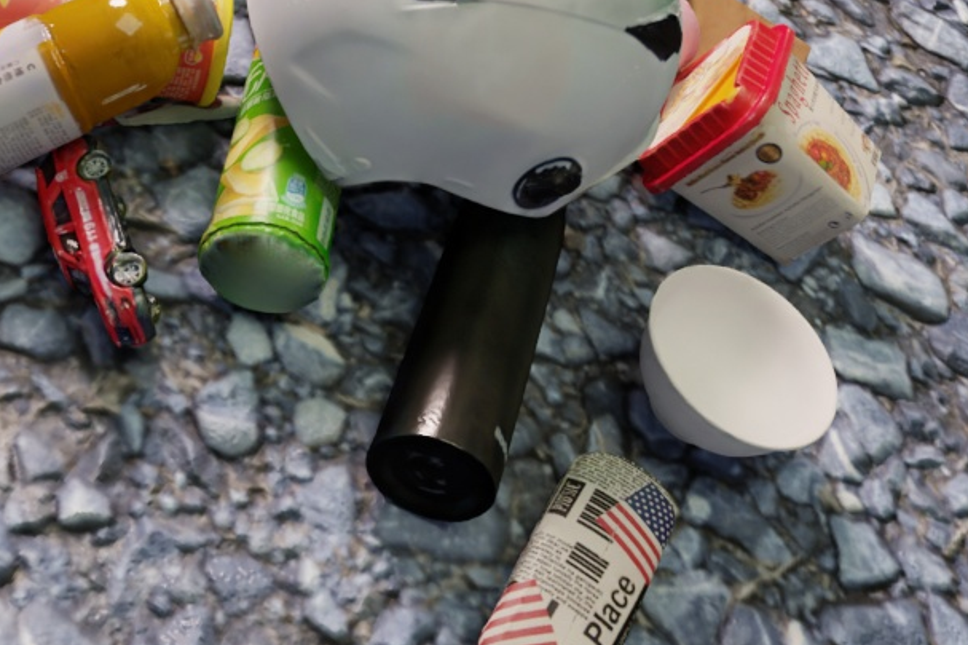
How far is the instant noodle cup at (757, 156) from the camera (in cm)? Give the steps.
Opposite edges: (716, 45), (849, 230)
Physical size ≈ 14.9 cm
Size in the image = √((849 - 716)² + (230 - 45)²) = 228 px
Focal length ≈ 1460 px
Depth = focal length × physical size / size in the image = 1460 × 14.9 / 228 = 95.4 cm
